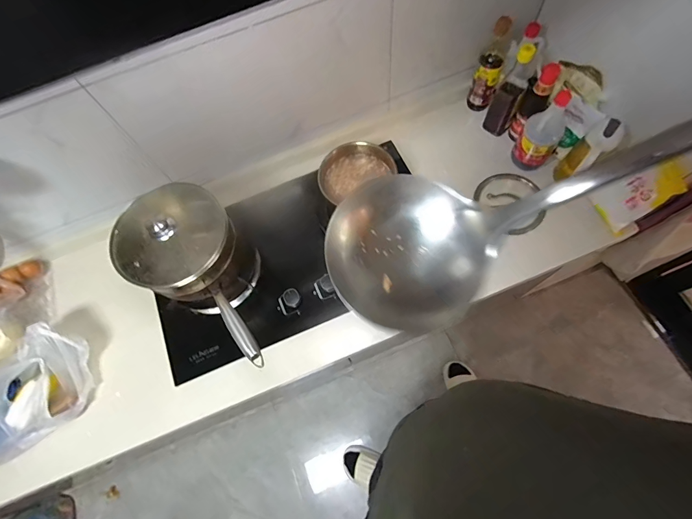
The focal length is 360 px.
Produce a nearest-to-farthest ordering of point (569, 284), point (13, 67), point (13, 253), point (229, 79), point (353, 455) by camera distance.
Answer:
point (13, 67) → point (229, 79) → point (13, 253) → point (353, 455) → point (569, 284)

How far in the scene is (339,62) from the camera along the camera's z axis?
2.798ft

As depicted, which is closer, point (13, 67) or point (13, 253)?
point (13, 67)

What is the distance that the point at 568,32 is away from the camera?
1.111 m

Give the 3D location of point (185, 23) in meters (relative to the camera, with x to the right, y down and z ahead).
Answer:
(-0.272, -0.402, 0.615)

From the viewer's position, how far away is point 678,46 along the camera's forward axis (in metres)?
0.867

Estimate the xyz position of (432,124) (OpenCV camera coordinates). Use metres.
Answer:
(0.256, -0.398, 1.061)

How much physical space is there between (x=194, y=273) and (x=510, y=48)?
975mm

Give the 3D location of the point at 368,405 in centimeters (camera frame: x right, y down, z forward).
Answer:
(10.5, 66.6, 164.4)

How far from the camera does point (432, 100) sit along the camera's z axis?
1020 millimetres

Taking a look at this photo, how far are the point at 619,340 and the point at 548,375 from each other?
0.365 m

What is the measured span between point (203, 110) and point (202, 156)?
4.45 inches

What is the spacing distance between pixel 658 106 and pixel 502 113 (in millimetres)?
521

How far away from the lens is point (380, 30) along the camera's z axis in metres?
0.815

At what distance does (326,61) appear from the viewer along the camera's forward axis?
845mm

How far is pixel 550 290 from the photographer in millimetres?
1789

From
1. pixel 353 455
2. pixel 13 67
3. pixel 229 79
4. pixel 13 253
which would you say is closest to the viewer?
pixel 13 67

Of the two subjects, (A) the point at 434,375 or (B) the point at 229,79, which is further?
(A) the point at 434,375

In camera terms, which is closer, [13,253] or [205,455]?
[13,253]

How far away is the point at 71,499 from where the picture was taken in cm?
161.7

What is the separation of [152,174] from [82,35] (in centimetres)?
36.8

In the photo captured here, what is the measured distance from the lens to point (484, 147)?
3.586 feet

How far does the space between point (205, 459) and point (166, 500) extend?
27.4 cm
